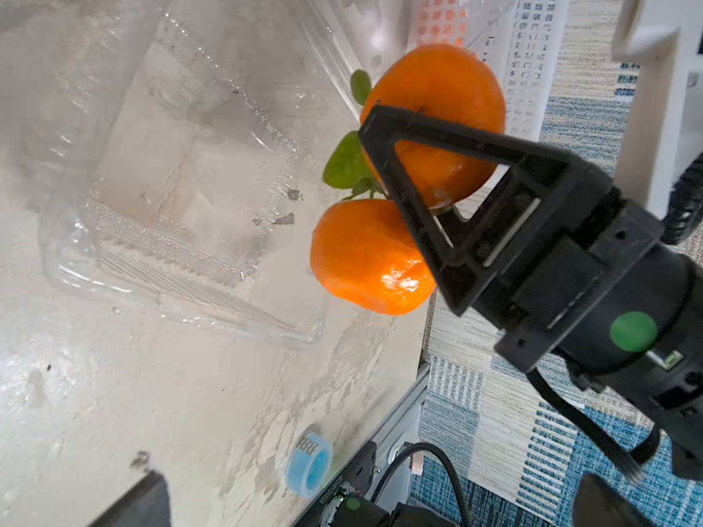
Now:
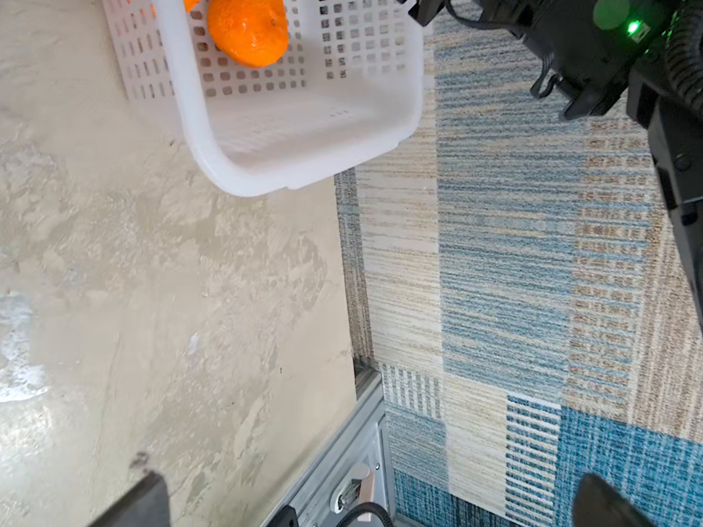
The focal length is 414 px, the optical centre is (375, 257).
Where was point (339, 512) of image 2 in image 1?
[390, 468]
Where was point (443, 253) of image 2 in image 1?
hidden
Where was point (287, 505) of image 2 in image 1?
[371, 440]
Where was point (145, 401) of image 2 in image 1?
[347, 313]
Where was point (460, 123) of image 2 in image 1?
hidden
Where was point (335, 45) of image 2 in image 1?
hidden
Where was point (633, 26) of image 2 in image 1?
moved
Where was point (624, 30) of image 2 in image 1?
moved
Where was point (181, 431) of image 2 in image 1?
[352, 345]
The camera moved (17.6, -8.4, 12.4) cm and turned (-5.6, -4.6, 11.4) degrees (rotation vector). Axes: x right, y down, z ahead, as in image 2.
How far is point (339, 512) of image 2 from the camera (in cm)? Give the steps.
Match in image 1: (390, 468)
Lens distortion: small, but non-square pixels can throw off triangulation
Depth ≈ 53.8 cm
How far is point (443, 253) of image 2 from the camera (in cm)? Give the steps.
Match in image 1: hidden, so can't triangulate
Depth ≈ 49.0 cm
